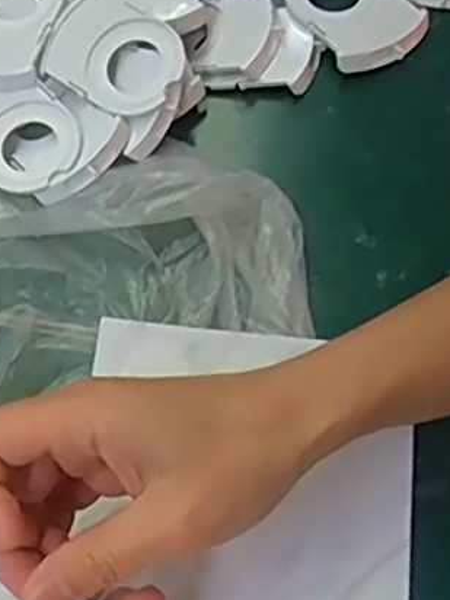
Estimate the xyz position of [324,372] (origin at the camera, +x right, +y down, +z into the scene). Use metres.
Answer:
(0.035, 0.026, 0.322)

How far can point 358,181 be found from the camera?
445 millimetres

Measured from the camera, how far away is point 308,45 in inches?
19.05

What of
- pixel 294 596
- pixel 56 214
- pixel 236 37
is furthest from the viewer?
pixel 236 37

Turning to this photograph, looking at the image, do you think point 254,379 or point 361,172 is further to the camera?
point 361,172

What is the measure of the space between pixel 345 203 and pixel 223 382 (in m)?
0.16

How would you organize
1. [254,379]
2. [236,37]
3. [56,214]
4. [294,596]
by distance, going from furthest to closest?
[236,37], [56,214], [294,596], [254,379]

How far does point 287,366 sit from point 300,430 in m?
0.03

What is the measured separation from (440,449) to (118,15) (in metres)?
0.27

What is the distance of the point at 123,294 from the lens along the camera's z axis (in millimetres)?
424

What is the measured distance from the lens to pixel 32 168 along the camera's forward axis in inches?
17.61

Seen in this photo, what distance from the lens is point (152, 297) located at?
0.42 meters

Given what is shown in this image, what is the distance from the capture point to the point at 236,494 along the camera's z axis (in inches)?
11.65

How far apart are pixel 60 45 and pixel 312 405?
25.3 centimetres

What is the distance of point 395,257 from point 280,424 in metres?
0.15

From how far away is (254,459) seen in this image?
0.30 metres

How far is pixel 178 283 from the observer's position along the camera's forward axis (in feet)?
1.39

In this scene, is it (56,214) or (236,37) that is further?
(236,37)

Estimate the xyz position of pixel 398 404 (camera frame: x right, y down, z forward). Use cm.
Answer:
(6.2, 3.8, 32.8)

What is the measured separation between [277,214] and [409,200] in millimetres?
69

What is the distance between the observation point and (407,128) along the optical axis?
464 millimetres

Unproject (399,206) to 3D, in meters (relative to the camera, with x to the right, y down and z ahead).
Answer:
(0.084, -0.046, 0.442)
